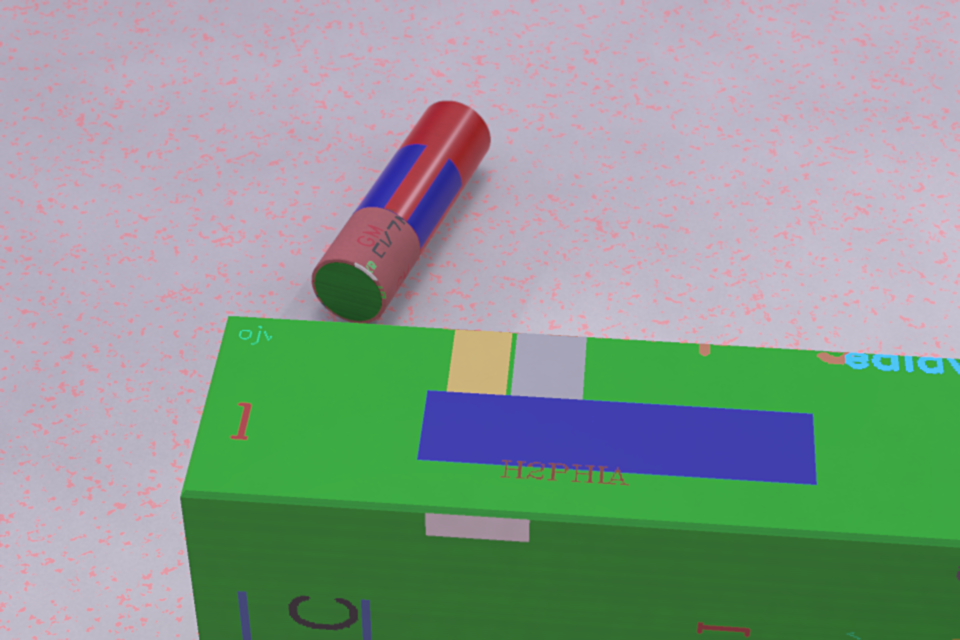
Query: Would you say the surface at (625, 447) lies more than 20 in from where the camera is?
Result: No
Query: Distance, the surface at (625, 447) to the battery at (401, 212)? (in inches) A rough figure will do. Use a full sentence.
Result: The distance separating the surface at (625, 447) and the battery at (401, 212) is roughly 6 in.
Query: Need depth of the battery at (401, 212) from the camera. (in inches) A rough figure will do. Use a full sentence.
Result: The battery at (401, 212) is at a depth of 18 in.
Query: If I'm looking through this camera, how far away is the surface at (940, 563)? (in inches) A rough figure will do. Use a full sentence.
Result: The scene depth at the surface at (940, 563) is 12 in.
